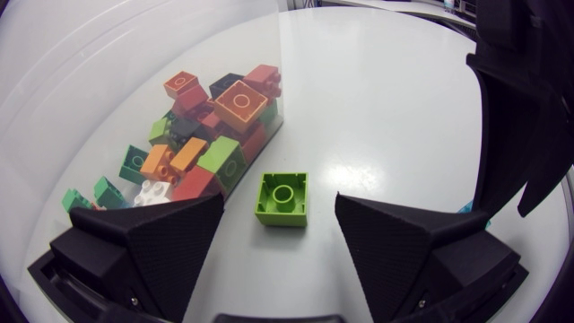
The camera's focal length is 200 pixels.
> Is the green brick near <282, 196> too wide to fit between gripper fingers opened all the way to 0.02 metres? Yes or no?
yes
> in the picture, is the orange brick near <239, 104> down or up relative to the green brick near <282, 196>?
up
